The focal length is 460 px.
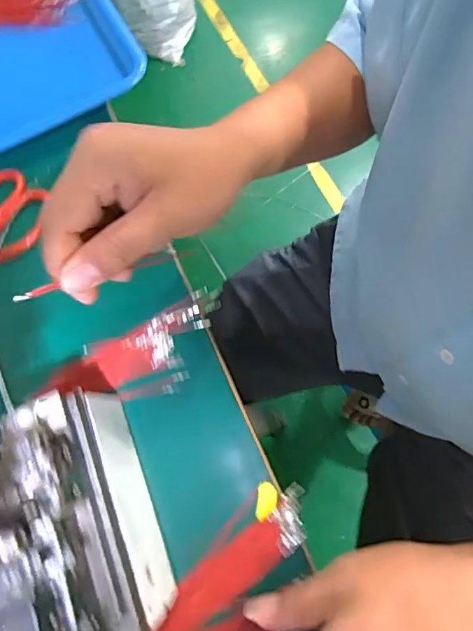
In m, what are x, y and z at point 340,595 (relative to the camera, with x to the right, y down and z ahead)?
(0.059, 0.141, 0.275)

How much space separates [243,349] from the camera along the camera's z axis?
581 millimetres

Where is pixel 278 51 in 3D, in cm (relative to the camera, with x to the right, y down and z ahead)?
(13.6, -90.5, 139.6)

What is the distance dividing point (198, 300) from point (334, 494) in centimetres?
76.6

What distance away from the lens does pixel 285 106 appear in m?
0.292

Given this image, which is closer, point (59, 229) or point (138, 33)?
point (59, 229)

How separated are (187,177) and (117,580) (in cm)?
20.5

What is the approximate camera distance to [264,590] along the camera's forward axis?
1.091 feet

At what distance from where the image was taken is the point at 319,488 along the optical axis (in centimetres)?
99.8

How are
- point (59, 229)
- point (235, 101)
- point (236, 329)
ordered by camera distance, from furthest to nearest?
point (235, 101)
point (236, 329)
point (59, 229)

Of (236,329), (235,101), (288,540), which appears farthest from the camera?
(235,101)

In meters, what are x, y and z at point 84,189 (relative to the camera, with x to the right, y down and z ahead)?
(-0.071, -0.064, 0.226)

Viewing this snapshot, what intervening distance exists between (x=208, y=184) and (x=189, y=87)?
1228 millimetres

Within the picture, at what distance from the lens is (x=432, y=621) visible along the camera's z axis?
0.254 m

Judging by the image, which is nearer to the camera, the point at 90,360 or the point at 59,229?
the point at 59,229

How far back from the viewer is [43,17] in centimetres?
45.0

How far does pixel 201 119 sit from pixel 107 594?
4.242 ft

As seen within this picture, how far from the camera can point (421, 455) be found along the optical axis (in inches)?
25.57

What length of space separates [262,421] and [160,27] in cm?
112.1

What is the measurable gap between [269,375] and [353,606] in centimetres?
33.8

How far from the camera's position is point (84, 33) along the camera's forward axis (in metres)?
0.448

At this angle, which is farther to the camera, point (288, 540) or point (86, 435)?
point (288, 540)

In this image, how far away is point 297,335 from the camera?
1.846ft
